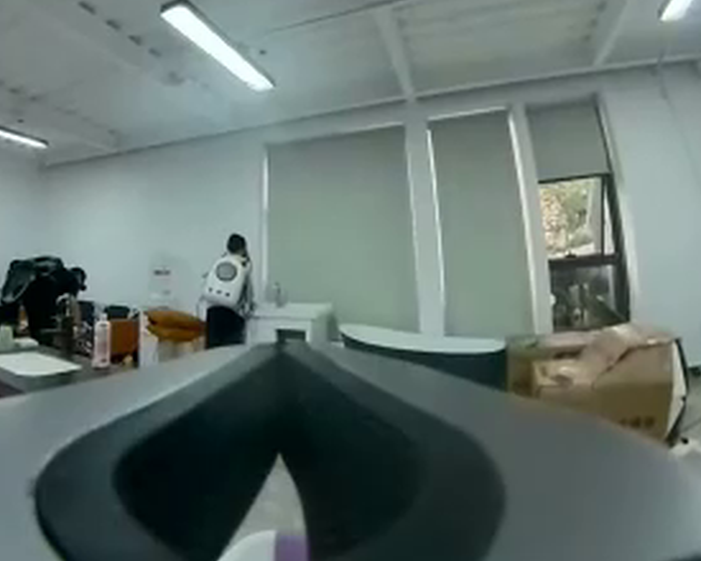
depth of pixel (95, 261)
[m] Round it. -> ~4.5 m.
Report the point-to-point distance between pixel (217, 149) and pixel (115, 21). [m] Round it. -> ~2.1 m.
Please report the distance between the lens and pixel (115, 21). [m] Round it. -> ~1.9 m.
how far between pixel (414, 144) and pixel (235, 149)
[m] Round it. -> ~2.0 m.
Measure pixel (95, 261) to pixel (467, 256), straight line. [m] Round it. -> ~4.5 m.
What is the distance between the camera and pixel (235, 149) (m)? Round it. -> ~4.0 m.
